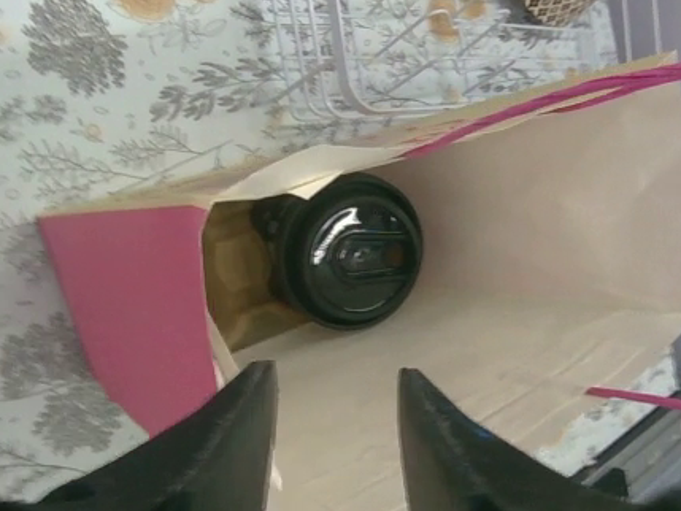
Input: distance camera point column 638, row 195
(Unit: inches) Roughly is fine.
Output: Somewhere near 11 inches.
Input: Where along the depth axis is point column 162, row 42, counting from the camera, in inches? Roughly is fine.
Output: Estimated at 17 inches.
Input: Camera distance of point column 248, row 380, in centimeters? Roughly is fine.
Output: Roughly 13 centimeters.
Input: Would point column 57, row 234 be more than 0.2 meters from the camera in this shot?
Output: Yep.
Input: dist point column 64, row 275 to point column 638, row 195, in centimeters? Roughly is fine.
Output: About 30 centimeters, straight-line.
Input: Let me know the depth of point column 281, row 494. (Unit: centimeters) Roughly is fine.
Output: The camera is 21 centimeters from point column 281, row 494.
